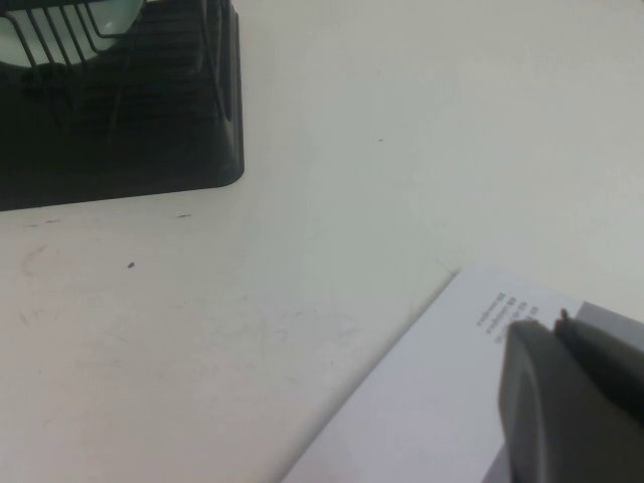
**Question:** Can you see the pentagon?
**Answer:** no

**Question:** What's the as-the-crow-flies distance from the white printed sheet @ 423,404 to the surface at 130,157? I need it in millimeters. No need to be exact. Number only.
**Answer:** 239

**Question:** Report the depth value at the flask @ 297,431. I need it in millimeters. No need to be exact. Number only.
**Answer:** can't see any flask

